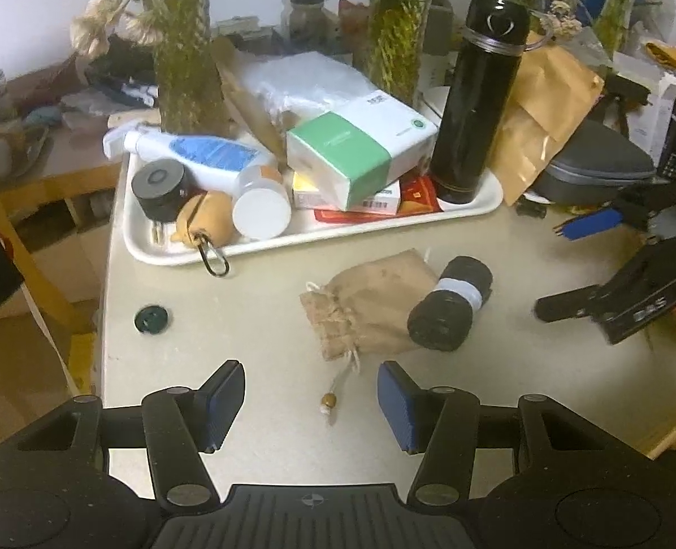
Need the farther of pixel (186, 331) and pixel (218, 48) from the camera.
=> pixel (218, 48)
Camera-to-pixel (187, 341) range?
=> 33.2 centimeters
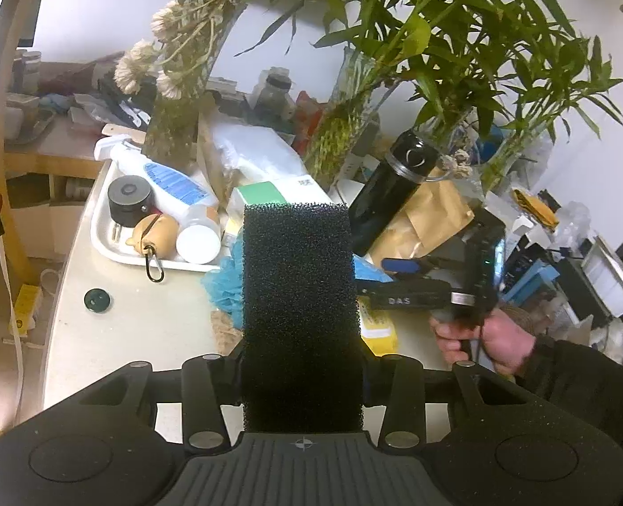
Need the farther of pixel (182, 301) and pixel (460, 381) from the camera.
=> pixel (182, 301)
Camera-to-pixel (95, 299) range?
=> 30.2 centimeters
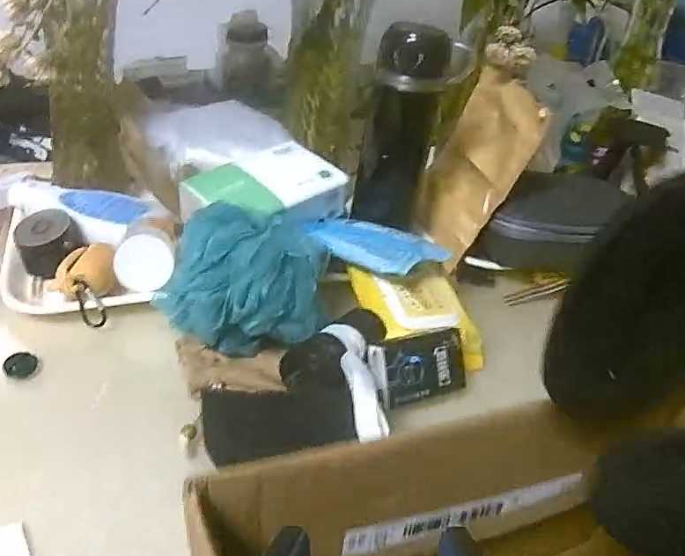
Need the farther of pixel (300, 325) and pixel (89, 496) from the camera.
=> pixel (300, 325)
Camera-to-pixel (390, 178) range?
=> 60.9 centimeters
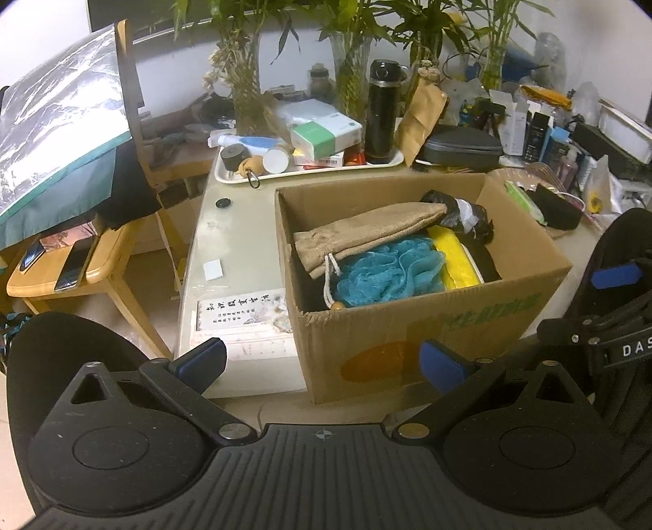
Need the farther of pixel (455, 81) and pixel (132, 256) from the camera.
=> pixel (132, 256)
Camera-to-pixel (240, 408) range?
=> 31.4 centimeters
